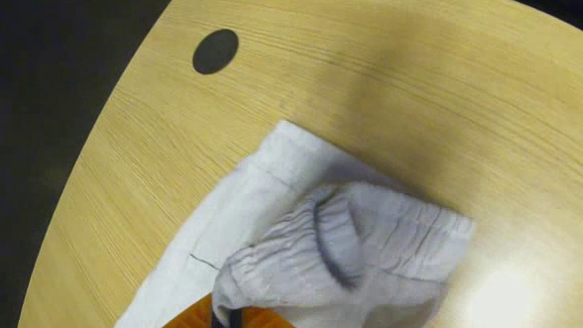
Q1. Would you say the spot at pixel (174, 245) is behind the spot at pixel (192, 106), depth-wise, from the camera's view?
(1) No (2) Yes
A1. (1)

Q2. distance from camera to the trousers located at (218, 223)?
(1) 4.5 inches (2) 8.8 inches (3) 17.2 inches (4) 2.3 inches
A2. (2)

Q3. Say whether the spot at pixel (429, 96) sits closer to the lens than the spot at pixel (73, 309) does.
(1) Yes (2) No
A3. (1)

Q4. The trousers located at (218, 223) to the spot at pixel (73, 309), how far?
(1) 10.6 inches (2) 19.9 inches
A4. (1)

Q5. Distance of the spot at pixel (213, 231) from the lens?
(1) 39.8 inches (2) 8.8 inches (3) 18.7 inches
A5. (2)

